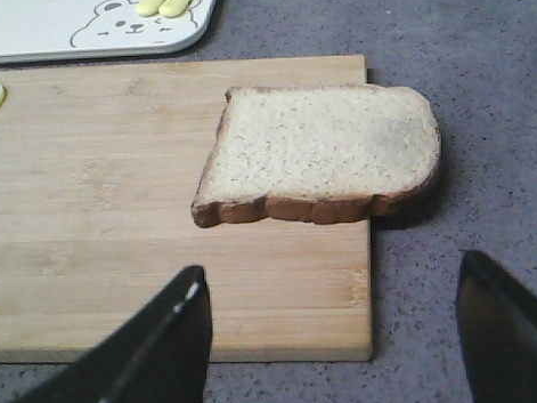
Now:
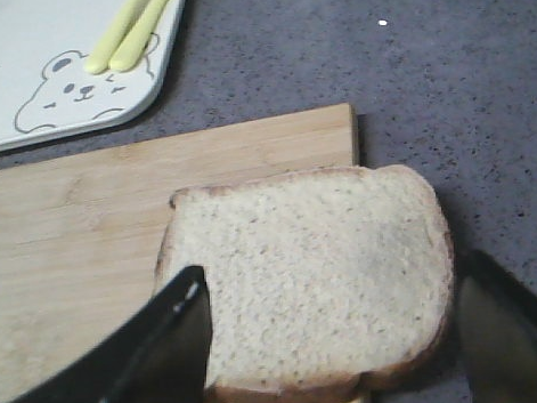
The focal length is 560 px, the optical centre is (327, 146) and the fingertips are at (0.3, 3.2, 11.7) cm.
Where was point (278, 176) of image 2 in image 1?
[313, 86]
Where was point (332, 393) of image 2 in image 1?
[352, 205]
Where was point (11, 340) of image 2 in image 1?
[87, 173]
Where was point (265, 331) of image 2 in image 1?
[304, 170]
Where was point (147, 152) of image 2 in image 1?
[198, 68]
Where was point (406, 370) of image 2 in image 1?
[404, 196]
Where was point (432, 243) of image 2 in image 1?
[426, 133]
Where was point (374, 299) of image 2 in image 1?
[384, 158]
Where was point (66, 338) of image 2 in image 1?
[135, 175]
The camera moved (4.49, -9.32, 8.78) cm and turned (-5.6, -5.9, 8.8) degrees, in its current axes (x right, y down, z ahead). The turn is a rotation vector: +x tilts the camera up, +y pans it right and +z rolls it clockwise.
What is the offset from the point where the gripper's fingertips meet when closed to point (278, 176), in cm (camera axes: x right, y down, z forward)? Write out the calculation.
Same point in image 1: (313, 86)
Lens distortion: small
Corrected for the turn = (313, 86) rotated by (5.6, 5.9, -8.8) degrees = (357, 28)
Disparity in y = 28 - 176 = -148 px
Pixels from centre = 28 - 146 = -118 px
Depth = (focal length · move down - pixels from centre · move ahead) / disparity = (560 · (-9.32) - (-118) · 8.78) / (-148) = (-5219.2 - (-1036.04)) / (-148) = -4183.16 / (-148) = 28.3 cm
Right of the camera = (x - centre x) · depth / focal length = (278 - 327) · 28.3 / 560 = -2.5 cm
Down from the camera = (y - centre y) · depth / focal length = (176 - 146) · 28.3 / 560 = 1.5 cm
Offset = (right, down, depth) - fingertips = (-2.5, 1.5, 28.3) - (0.3, 3.2, 11.7) = (-2.8, -1.7, 16.6) cm
Between the fingers? no
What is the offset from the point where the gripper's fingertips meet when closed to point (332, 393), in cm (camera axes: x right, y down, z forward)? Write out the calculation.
Same point in image 1: (352, 205)
Lens distortion: small
Corrected for the turn = (352, 205) rotated by (5.6, 5.9, -8.8) degrees = (414, 142)
Disparity in y = 142 - 393 = -251 px
Pixels from centre = 142 - 146 = -4 px
Depth = (focal length · move down - pixels from centre · move ahead) / disparity = (560 · (-9.32) - (-4) · 8.78) / (-251) = (-5219.2 - (-35.12)) / (-251) = -5184.08 / (-251) = 20.7 cm
Right of the camera = (x - centre x) · depth / focal length = (332 - 327) · 20.7 / 560 = 0.2 cm
Down from the camera = (y - centre y) · depth / focal length = (393 - 146) · 20.7 / 560 = 9.1 cm
Offset = (right, down, depth) - fingertips = (0.2, 9.1, 20.7) - (0.3, 3.2, 11.7) = (-0.1, 5.9, 9.0) cm
Between the fingers? no
